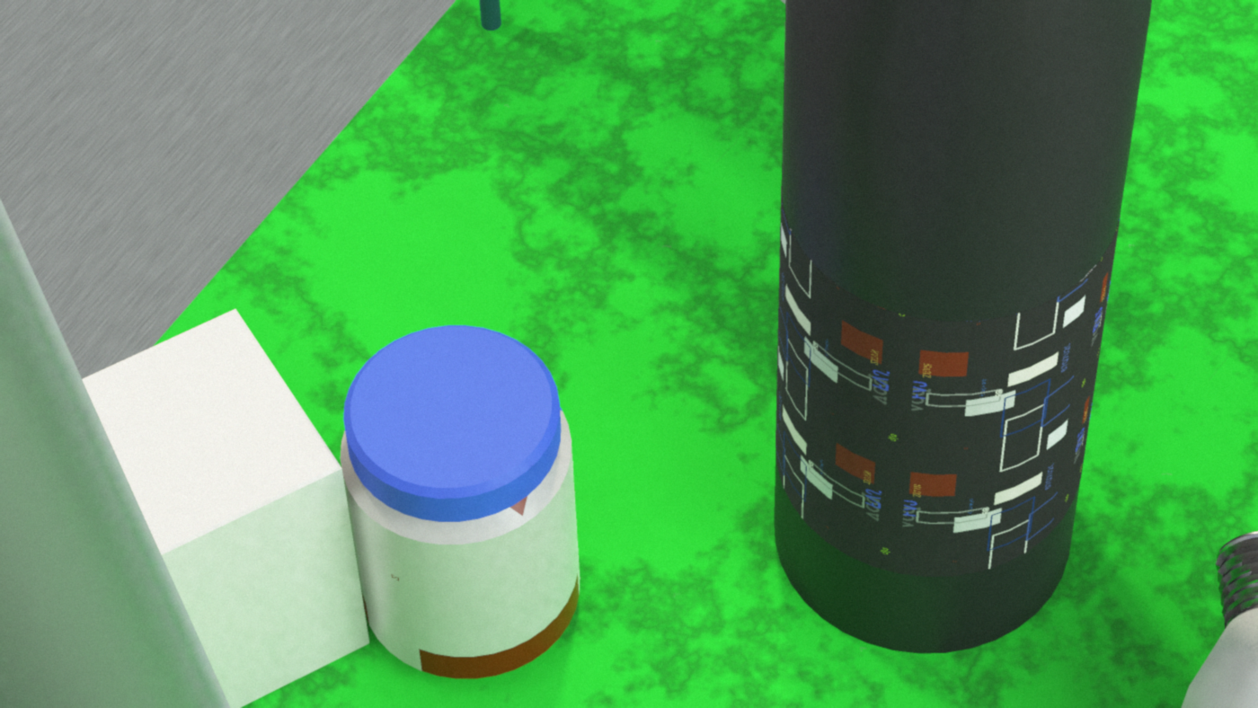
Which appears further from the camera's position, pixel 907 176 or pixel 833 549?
pixel 833 549

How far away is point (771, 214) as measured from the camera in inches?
41.09

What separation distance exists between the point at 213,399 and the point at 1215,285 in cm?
32.7

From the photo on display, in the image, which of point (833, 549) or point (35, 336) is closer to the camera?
point (35, 336)

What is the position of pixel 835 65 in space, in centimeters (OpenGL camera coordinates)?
(4.9, 6.8, -76.7)

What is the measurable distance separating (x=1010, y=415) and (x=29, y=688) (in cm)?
37.7

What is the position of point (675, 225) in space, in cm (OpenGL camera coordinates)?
(1.5, 4.1, -104.2)

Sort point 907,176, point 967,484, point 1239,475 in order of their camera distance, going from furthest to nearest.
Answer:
point 1239,475 > point 967,484 > point 907,176

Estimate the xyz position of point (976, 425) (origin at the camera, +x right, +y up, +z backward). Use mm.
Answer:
(91, -19, -854)

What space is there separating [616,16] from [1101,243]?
0.314 meters

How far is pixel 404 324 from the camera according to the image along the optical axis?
101.9 cm

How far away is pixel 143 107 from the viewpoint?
2.076 meters

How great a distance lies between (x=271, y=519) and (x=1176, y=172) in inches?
13.36

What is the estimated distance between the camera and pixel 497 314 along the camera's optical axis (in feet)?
3.350

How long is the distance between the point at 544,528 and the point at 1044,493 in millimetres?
138

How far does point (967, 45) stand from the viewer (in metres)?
0.750

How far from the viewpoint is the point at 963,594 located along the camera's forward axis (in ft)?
3.011

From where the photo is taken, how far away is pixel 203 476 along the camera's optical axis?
876 millimetres

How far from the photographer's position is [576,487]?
3.215 feet

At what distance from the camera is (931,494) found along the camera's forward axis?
878 mm

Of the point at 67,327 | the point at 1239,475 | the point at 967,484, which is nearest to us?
the point at 967,484

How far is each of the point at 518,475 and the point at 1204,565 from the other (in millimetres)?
219
